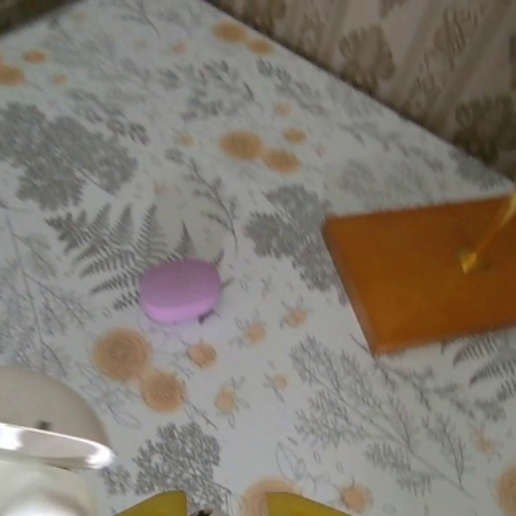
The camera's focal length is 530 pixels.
If the gripper is at the image centre, which way, right or left, must it move in the image to reach the lilac pebble?
Answer:
left
Which way, right or left, is the wrong direction to pan the camera to centre the lilac pebble?
Answer:
right
